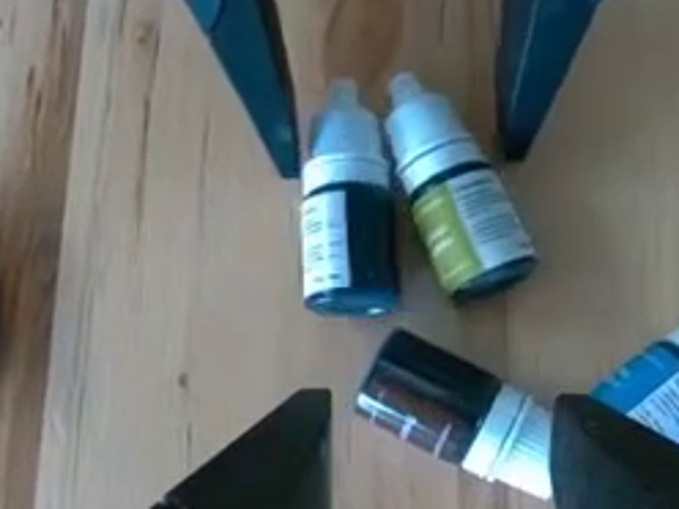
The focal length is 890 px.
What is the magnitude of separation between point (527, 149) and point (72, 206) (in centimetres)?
10.2

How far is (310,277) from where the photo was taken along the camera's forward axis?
17.3 cm

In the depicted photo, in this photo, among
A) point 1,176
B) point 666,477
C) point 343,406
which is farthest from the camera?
point 1,176

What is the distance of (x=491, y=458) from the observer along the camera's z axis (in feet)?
0.527

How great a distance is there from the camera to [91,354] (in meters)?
0.193

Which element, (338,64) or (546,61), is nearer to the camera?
(546,61)

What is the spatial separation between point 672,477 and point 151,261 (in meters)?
0.139

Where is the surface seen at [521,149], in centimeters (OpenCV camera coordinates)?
(3.8, -2.2, 18.2)

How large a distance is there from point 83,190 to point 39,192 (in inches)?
0.41

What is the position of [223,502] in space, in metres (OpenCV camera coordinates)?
(-0.010, 0.021, 0.074)

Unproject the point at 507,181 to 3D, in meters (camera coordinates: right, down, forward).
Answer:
(0.036, -0.015, 0.189)

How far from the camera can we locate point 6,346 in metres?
0.197

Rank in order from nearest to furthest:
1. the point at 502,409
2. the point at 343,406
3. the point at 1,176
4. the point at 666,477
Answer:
the point at 666,477 < the point at 502,409 < the point at 343,406 < the point at 1,176

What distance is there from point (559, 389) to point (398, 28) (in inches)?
3.47

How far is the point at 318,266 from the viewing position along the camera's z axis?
17.2 cm

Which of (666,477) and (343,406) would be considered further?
(343,406)

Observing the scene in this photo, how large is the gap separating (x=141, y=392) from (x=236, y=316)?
0.026 metres

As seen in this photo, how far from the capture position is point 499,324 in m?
0.182

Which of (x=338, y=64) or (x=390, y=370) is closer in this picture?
(x=390, y=370)

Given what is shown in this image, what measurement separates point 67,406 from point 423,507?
79mm

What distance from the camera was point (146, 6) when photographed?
0.213m

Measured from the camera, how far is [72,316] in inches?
7.73

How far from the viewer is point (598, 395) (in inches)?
6.41
